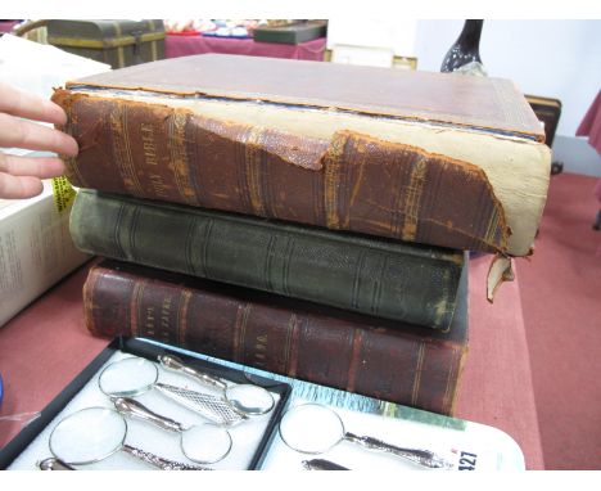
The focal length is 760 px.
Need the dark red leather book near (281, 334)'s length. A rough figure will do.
277 mm end to end.
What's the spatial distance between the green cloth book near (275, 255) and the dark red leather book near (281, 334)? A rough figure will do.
Roughly 60 mm in a straight line.
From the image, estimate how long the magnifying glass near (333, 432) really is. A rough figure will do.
117 mm end to end.
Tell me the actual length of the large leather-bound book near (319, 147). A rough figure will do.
Around 321 mm long.
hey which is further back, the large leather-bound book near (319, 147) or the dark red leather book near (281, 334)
The dark red leather book, I'd say.
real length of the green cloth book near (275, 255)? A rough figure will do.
About 274 mm.
